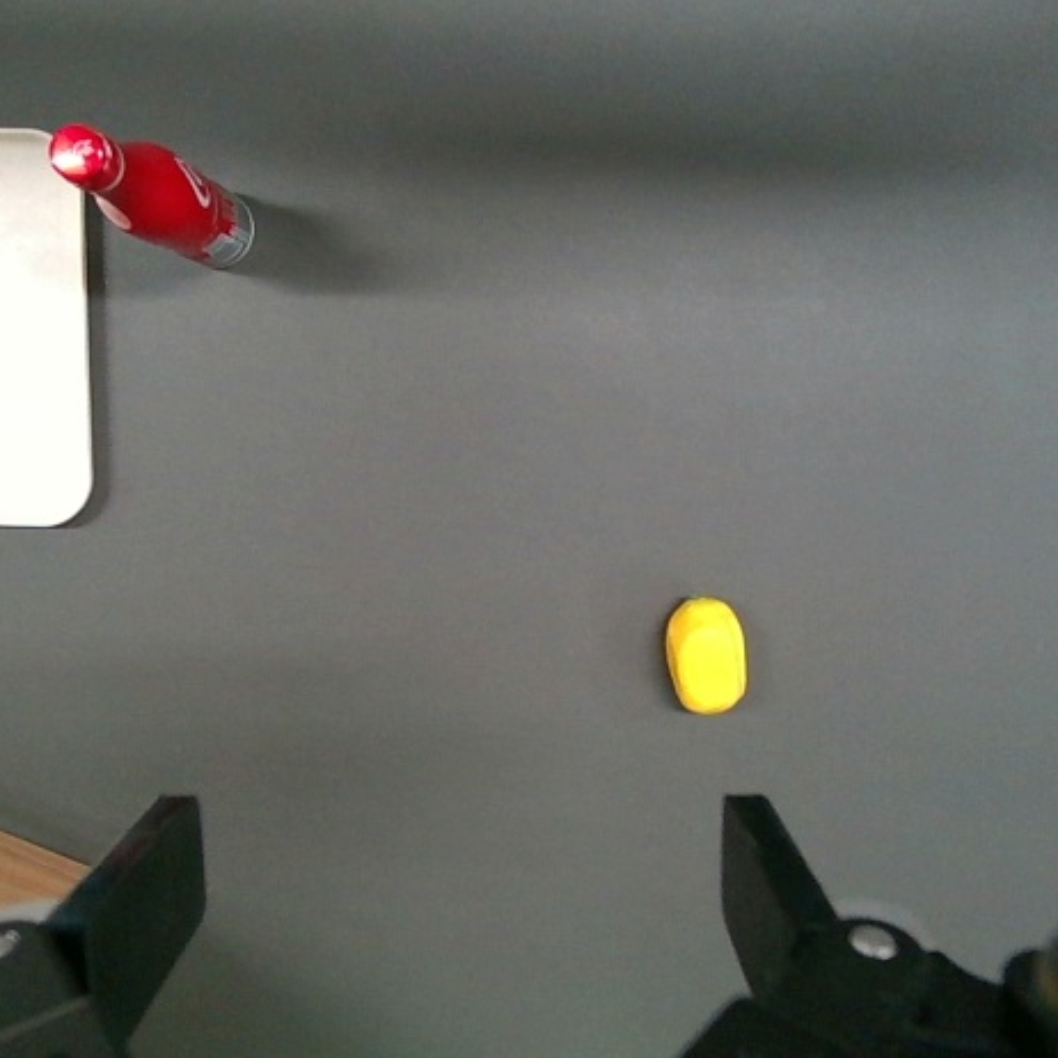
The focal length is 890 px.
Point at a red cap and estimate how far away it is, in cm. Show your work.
Pixel: (88, 159)
Edges: (73, 183), (100, 130)
Apparent size = sqrt((100 - 73)^2 + (183 - 130)^2) = 59 px
True size ≈ 2.8 cm
Distance from the camera = focal length * true size / apparent size = 890 * 2.8 / 59 = 42.2 cm
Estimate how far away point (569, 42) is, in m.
0.577
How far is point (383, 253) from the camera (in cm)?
59.4
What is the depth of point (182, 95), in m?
0.584
